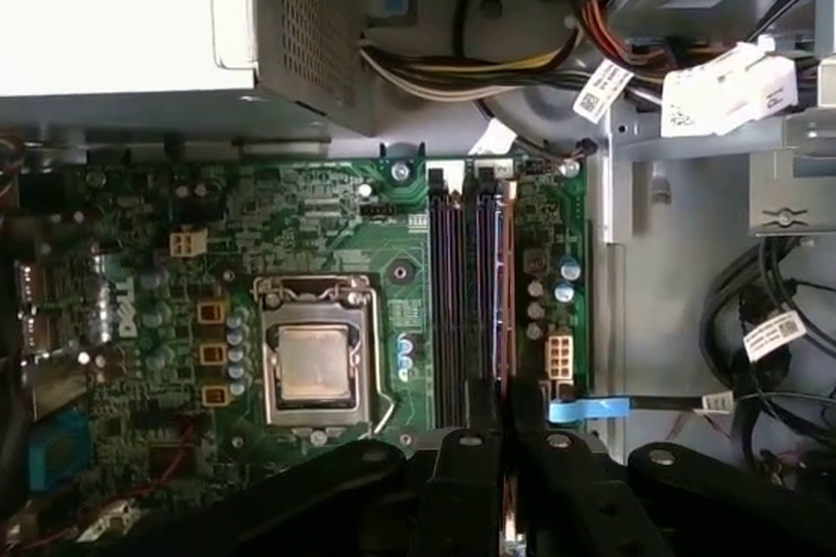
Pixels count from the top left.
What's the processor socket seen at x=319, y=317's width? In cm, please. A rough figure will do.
5 centimetres.
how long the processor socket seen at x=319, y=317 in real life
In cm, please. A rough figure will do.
7 centimetres.
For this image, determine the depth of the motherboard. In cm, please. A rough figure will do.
25 centimetres.
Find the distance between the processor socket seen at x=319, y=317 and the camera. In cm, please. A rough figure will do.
26 centimetres.
